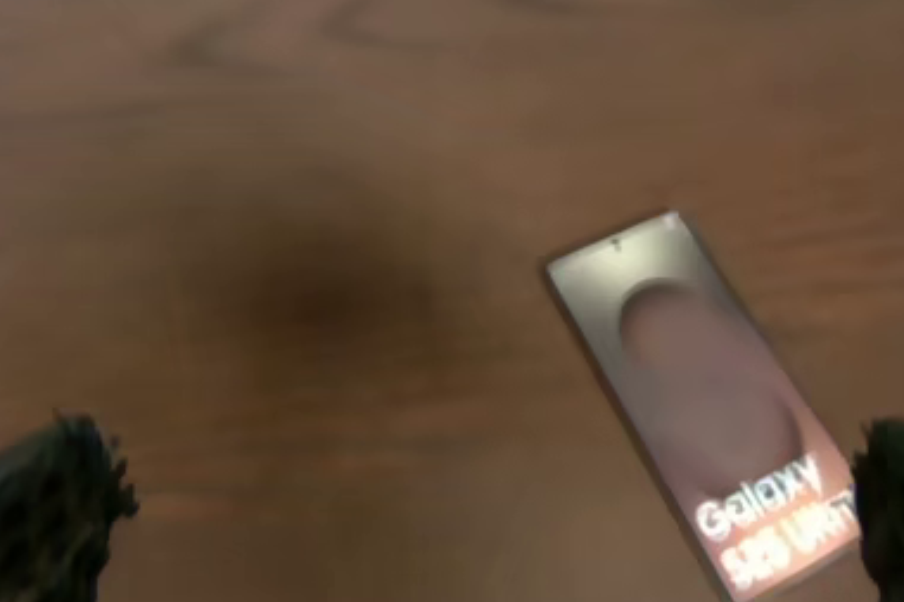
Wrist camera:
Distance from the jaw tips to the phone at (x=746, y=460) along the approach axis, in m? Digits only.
0.171

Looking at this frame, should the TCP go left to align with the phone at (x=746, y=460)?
no

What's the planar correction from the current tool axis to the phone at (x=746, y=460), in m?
right: 0.115, down: 0.173

